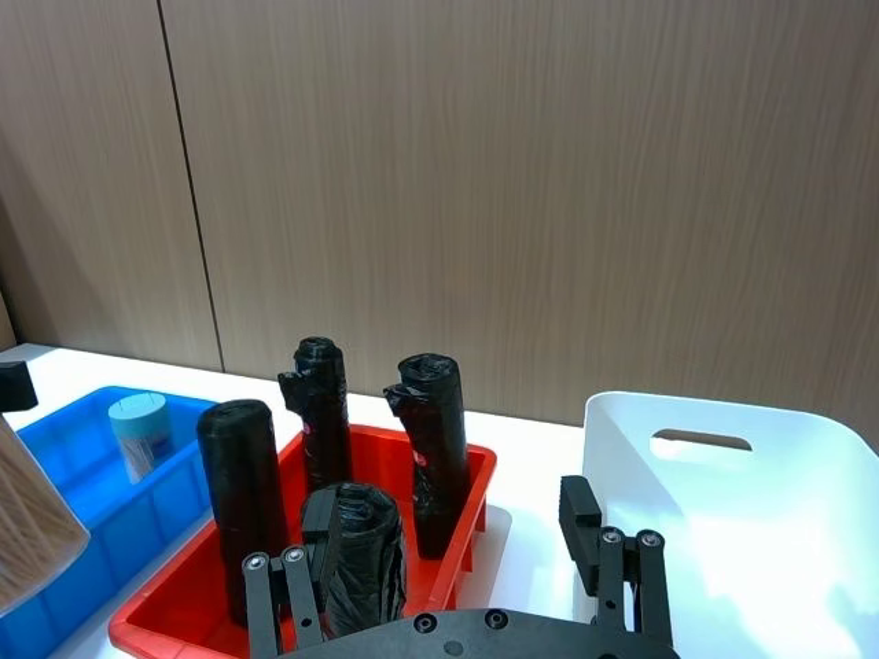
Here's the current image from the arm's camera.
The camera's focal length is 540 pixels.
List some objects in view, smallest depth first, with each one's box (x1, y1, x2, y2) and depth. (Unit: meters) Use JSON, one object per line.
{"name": "black garbage bag roll", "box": [324, 483, 407, 637], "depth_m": 0.243}
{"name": "black garbage bag roll", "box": [198, 400, 288, 626], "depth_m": 0.323}
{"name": "red plastic bin", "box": [109, 426, 496, 659], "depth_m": 0.341}
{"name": "black garbage bag roll", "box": [385, 354, 470, 559], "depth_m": 0.385}
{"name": "blue plastic bin", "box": [0, 387, 213, 659], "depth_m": 0.404}
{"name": "black garbage bag roll", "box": [277, 336, 352, 492], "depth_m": 0.432}
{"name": "white plastic bin", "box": [584, 393, 879, 659], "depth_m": 0.446}
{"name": "container with blue lid", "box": [107, 393, 173, 482], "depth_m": 0.489}

